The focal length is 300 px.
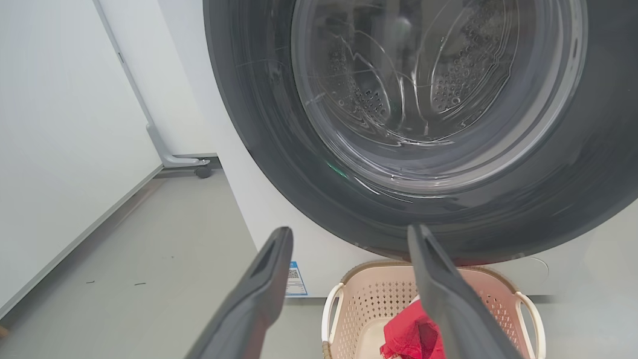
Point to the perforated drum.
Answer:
(467,67)

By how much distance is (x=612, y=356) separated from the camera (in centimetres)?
45.7

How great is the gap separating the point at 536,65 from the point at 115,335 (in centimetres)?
77.9

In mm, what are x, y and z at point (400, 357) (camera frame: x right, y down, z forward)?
(115, 250, 385)

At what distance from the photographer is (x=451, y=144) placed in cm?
41.7

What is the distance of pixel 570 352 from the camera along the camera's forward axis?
0.47m

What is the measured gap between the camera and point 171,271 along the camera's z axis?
2.165 feet

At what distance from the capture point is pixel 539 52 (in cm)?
32.6

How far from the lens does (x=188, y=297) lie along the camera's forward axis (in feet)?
1.97

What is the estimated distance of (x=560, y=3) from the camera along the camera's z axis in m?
0.29

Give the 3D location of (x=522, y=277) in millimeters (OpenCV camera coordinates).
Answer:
(371, 177, 488)

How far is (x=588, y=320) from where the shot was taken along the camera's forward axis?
0.52 meters

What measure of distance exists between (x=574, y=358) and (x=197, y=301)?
0.73m
